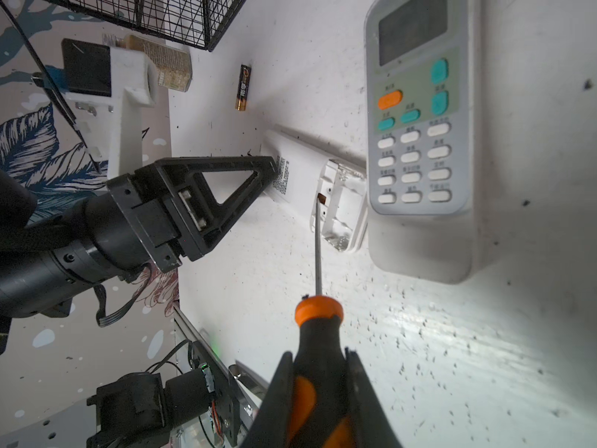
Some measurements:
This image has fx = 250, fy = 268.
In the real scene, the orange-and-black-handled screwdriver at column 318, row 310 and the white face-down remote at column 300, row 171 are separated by 4.3 inches, point to point.
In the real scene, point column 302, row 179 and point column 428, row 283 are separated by 4.1 inches, point to point.
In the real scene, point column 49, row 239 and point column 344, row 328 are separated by 8.3 inches, point to point.
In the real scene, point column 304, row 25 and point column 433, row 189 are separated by 6.6 inches, point to point.
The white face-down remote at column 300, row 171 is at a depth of 7.3 inches.
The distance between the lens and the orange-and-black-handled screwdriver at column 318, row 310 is 3.9 inches.
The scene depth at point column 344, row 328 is 7.2 inches.
